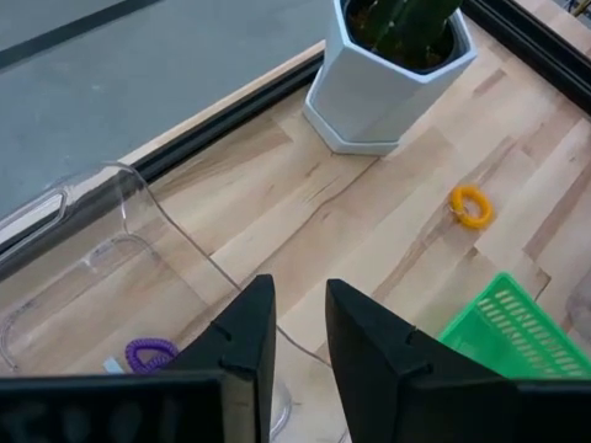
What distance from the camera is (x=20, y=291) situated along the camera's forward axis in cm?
32.6

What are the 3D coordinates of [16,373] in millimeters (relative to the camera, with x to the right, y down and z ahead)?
(-224, 122, 302)

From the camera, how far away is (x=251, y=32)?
68.10 inches

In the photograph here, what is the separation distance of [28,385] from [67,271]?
1.176 ft

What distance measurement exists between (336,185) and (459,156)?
174 mm

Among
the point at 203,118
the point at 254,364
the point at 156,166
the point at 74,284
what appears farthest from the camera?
the point at 203,118

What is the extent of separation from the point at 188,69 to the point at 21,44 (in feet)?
2.070

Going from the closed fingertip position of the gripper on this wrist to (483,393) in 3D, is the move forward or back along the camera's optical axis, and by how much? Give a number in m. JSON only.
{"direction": "back", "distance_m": 0.066}

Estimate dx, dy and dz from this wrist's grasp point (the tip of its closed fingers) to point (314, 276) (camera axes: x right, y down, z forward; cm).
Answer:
(1.5, 3.4, 28.7)

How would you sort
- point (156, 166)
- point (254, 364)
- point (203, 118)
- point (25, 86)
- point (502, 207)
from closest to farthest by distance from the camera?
point (254, 364)
point (156, 166)
point (203, 118)
point (502, 207)
point (25, 86)

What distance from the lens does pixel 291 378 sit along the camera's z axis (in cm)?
35.2

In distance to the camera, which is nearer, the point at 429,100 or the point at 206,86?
the point at 429,100

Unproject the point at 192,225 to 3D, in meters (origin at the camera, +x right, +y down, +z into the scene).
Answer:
(-0.102, 0.004, 0.387)

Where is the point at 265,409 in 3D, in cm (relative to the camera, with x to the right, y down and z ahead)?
(-0.6, 3.6, 7.5)

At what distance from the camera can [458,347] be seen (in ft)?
1.315

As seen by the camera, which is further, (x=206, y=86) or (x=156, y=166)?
(x=206, y=86)

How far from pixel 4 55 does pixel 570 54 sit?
1.726 metres

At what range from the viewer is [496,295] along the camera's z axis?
1.299ft

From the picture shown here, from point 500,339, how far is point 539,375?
0.048 meters

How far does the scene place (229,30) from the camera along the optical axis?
1709 mm

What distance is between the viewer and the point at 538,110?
579 millimetres

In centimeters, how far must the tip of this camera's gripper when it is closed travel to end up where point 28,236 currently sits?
25.8

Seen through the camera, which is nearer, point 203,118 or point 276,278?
point 276,278

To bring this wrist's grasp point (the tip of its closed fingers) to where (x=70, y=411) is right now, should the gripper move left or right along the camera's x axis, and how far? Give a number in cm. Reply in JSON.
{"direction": "left", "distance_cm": 2.3}

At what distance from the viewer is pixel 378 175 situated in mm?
466

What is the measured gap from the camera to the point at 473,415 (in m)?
0.045

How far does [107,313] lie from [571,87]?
677 mm
